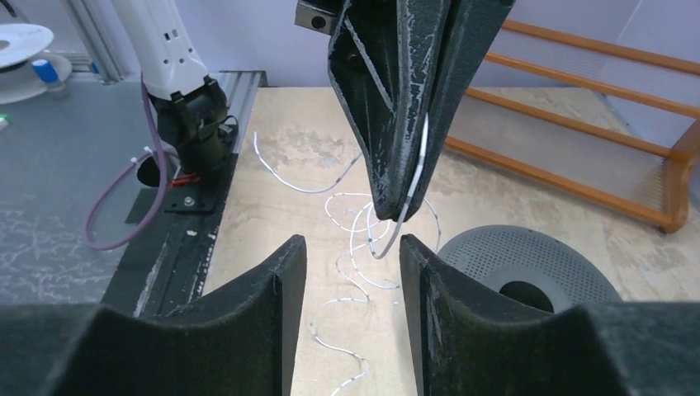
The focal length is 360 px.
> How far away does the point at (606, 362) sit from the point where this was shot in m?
0.032
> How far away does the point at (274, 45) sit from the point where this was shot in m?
0.725
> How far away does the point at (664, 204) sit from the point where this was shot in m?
0.518
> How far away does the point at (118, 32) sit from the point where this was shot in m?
0.675
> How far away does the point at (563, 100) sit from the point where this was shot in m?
0.727
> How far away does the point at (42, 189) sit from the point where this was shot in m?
0.523
